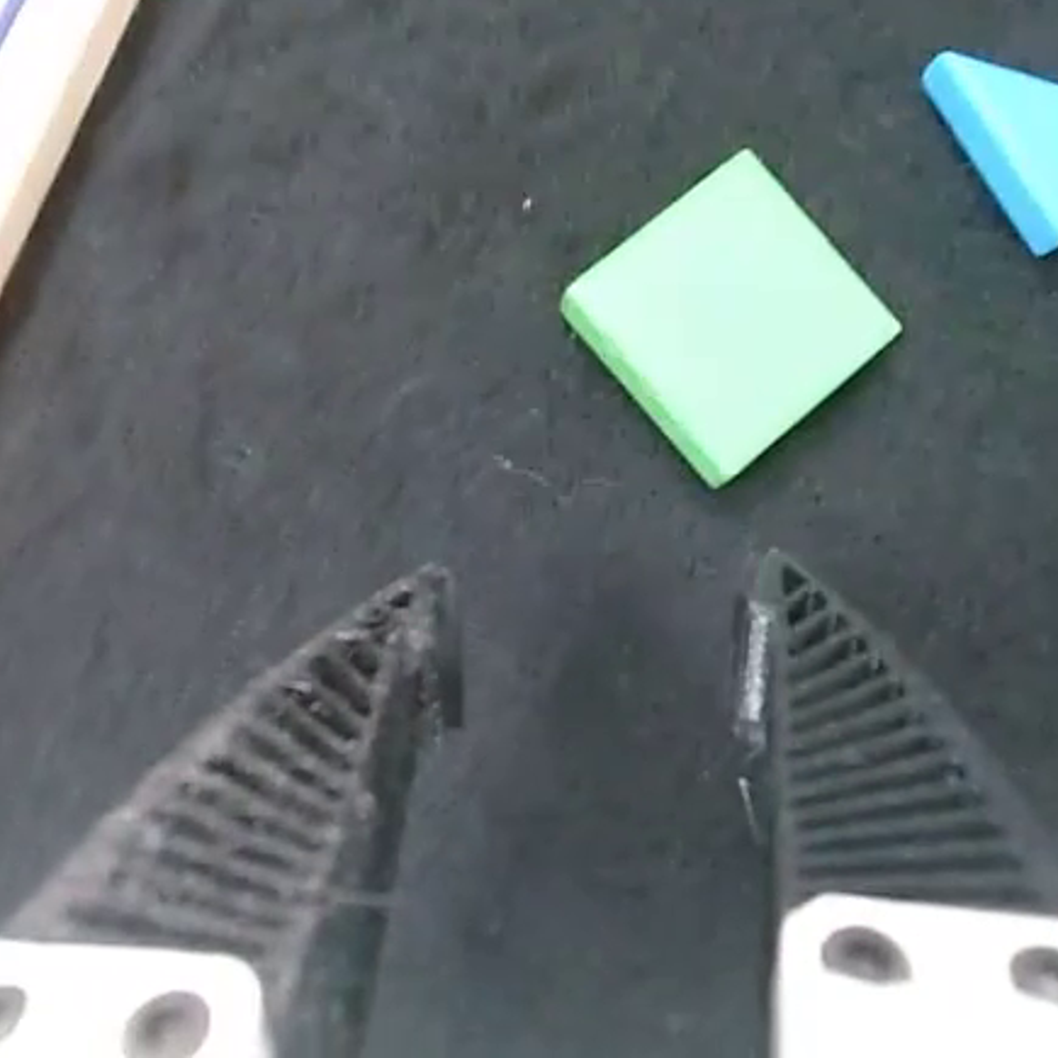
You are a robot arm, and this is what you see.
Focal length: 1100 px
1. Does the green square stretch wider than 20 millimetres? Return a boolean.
True
